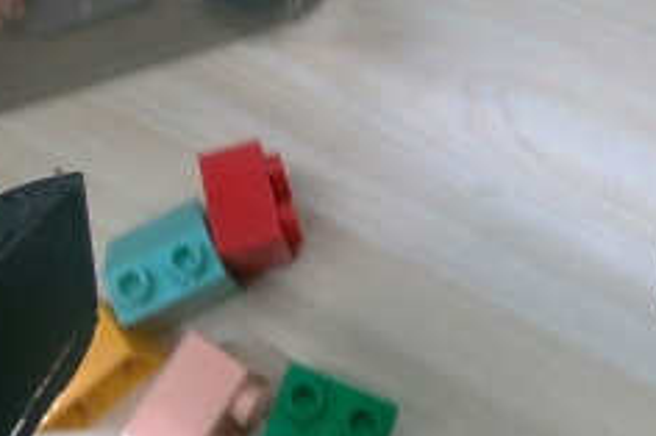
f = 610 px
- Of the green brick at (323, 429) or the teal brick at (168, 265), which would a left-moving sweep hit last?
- the teal brick
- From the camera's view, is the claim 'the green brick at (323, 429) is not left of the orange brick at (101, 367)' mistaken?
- no
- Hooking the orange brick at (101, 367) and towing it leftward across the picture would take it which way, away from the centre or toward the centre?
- away from the centre
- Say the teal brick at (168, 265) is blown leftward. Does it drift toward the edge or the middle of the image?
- the edge
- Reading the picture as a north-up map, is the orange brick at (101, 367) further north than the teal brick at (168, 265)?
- no
